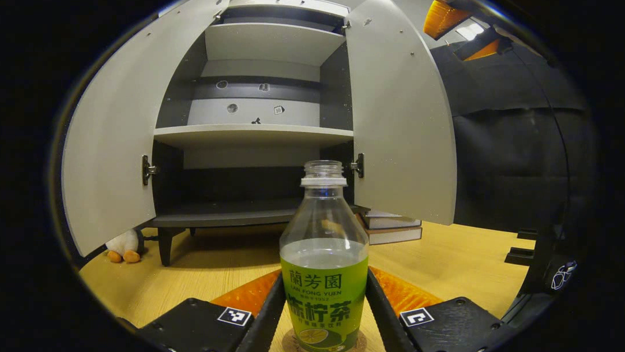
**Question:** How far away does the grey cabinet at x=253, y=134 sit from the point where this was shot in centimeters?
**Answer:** about 36.4cm

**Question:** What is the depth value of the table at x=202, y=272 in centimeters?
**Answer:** about 28.9cm

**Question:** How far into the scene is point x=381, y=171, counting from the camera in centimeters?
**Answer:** about 33.7cm

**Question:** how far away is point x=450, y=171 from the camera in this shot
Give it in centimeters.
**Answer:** about 20.1cm

